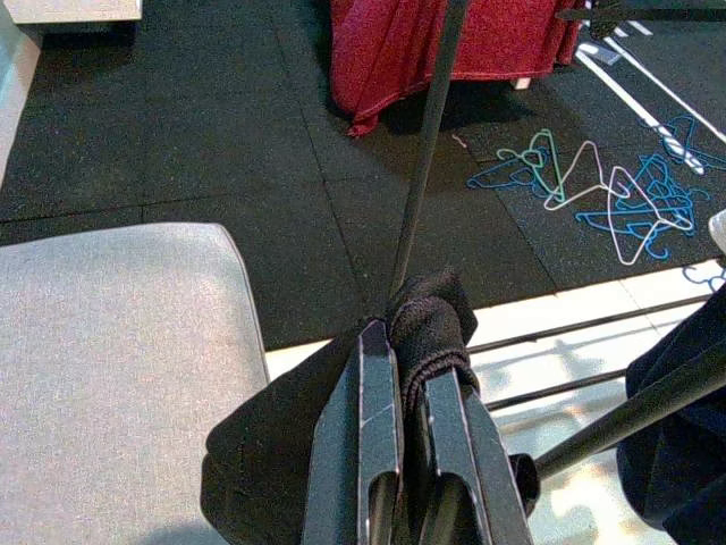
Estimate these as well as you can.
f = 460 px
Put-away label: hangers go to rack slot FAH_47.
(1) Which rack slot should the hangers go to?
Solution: FAH_47
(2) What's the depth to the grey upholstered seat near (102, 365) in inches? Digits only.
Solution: 19.0
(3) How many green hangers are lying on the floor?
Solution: One green hanger
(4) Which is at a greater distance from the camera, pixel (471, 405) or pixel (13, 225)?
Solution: pixel (13, 225)
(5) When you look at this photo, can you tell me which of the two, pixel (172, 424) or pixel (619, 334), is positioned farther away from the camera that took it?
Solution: pixel (619, 334)
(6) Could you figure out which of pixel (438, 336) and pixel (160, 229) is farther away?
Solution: pixel (160, 229)
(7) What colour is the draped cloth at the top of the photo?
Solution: The draped cloth is red.
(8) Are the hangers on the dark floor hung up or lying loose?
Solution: Lying loose
